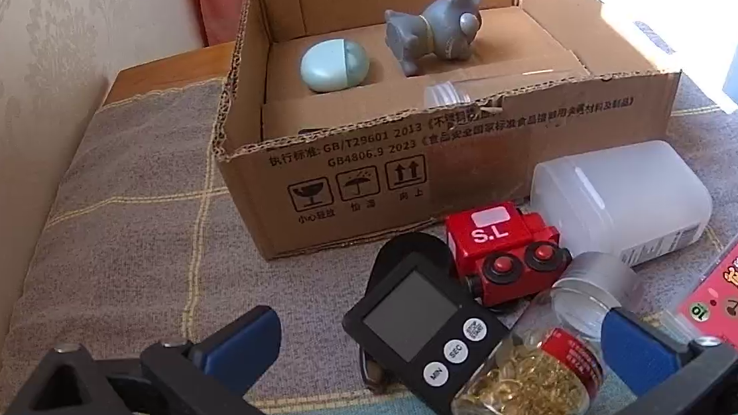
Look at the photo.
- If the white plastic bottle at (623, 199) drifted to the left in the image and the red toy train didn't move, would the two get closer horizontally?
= yes
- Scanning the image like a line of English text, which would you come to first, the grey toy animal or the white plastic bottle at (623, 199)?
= the grey toy animal
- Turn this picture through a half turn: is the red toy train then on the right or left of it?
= left
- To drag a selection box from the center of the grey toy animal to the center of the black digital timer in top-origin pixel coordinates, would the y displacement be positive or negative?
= positive
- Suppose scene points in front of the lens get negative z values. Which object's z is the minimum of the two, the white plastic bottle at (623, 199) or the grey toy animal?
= the grey toy animal
